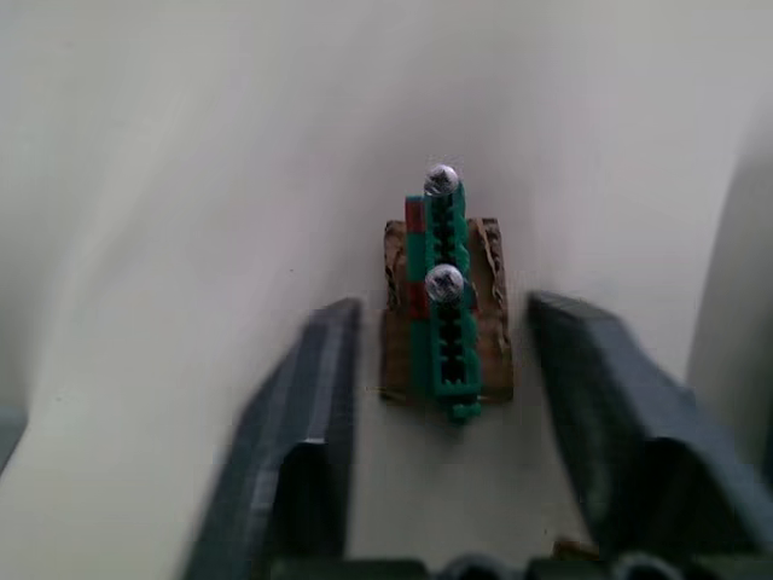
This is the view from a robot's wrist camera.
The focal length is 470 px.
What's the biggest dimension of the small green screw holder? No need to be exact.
5 cm
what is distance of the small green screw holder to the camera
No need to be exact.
8 cm
